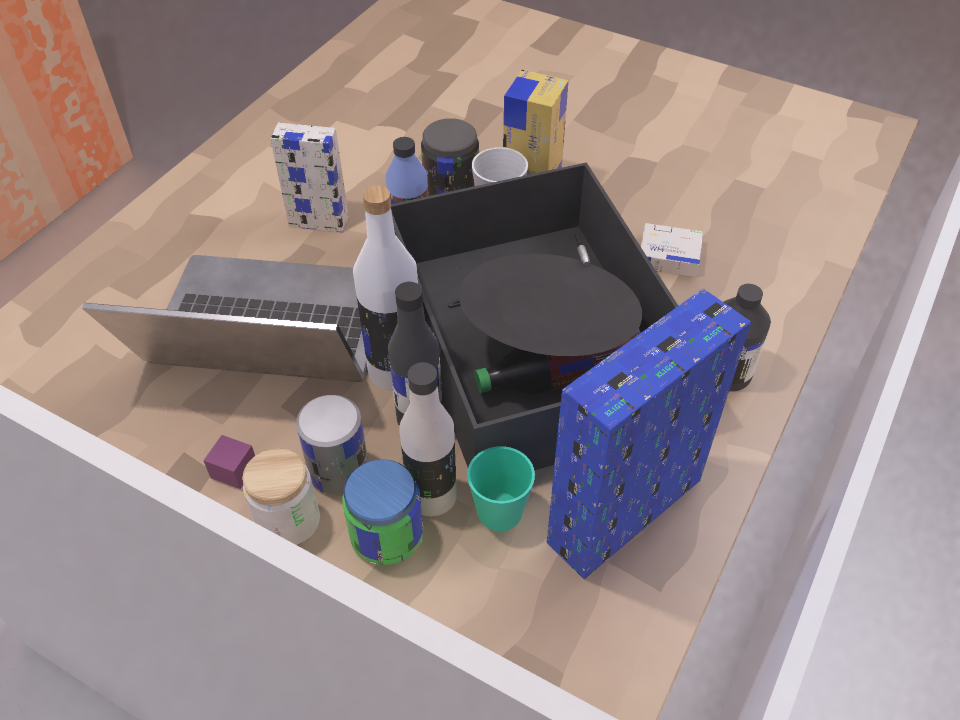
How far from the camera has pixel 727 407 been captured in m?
1.21

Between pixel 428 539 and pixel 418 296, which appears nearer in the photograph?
pixel 418 296

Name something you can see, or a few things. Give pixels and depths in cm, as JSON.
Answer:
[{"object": "cup", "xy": [500, 483], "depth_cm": 111.4}, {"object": "bottle", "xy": [429, 442], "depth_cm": 99.9}]

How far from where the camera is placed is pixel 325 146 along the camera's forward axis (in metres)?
1.31

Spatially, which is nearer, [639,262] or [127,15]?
[639,262]

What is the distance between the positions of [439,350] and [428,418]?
175mm

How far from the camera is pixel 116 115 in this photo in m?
2.47

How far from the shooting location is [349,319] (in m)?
1.30

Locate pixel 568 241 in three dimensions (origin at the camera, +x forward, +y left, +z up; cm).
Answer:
(141.2, -13.4, 17.9)

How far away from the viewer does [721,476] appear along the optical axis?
114.4 centimetres

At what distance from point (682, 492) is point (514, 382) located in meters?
0.25

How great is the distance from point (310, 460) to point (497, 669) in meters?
0.53

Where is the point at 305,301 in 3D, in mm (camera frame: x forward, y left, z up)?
(1321, 247, 83)

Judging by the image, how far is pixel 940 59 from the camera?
2.88 m

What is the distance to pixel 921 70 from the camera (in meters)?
2.84

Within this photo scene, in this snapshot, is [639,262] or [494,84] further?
[494,84]

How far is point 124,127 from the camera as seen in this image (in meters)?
2.67

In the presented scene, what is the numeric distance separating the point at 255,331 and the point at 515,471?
34.5cm
